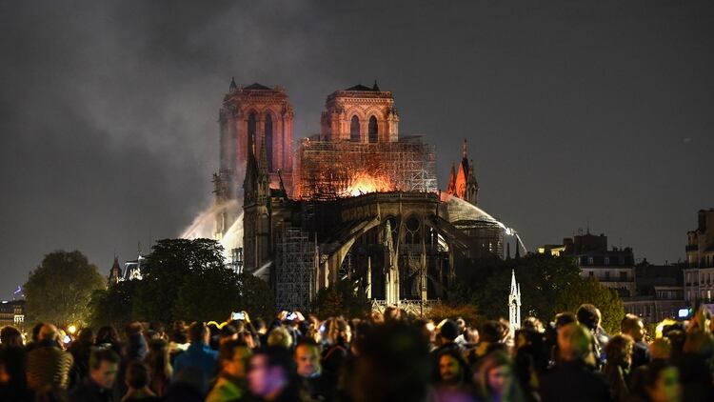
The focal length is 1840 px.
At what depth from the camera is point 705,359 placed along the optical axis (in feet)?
64.5

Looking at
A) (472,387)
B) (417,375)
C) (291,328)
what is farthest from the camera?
(291,328)

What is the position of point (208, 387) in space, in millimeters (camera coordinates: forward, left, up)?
(18125, 1471, -1837)

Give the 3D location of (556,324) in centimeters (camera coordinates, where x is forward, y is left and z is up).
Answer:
(2444, -265, -164)

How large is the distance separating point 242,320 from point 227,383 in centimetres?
1424

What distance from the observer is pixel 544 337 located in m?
23.7

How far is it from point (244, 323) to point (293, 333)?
2.43 metres

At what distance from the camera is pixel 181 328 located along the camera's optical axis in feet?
92.2

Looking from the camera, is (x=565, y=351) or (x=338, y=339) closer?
(x=565, y=351)

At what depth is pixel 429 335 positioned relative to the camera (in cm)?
2583

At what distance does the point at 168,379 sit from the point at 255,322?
12007mm

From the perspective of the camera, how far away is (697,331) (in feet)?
66.3

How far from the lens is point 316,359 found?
19156 mm

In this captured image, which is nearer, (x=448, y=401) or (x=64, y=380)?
(x=448, y=401)

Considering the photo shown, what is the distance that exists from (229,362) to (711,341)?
569cm

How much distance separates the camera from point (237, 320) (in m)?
28.5

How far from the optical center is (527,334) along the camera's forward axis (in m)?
22.6

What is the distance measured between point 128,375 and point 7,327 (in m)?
6.16

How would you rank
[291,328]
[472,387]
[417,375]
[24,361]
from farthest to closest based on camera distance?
[291,328]
[24,361]
[472,387]
[417,375]

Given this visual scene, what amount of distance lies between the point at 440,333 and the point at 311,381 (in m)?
5.20

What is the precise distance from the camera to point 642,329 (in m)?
24.5

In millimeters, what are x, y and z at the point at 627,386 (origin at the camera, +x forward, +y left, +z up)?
(21219, -3130, -2140)

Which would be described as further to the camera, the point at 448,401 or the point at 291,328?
the point at 291,328
